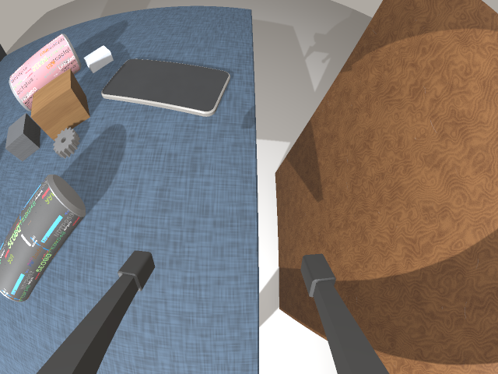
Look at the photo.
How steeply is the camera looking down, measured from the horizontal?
68 deg.
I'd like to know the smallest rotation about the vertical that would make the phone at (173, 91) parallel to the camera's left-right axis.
13 deg.
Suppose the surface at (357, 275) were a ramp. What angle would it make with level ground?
90 deg.
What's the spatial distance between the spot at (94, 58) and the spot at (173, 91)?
166mm.
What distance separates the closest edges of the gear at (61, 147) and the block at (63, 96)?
7mm.
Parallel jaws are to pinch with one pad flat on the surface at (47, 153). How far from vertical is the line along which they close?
0 deg.
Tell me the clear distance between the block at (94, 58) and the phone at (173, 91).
37mm.
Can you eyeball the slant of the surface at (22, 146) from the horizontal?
90 deg.
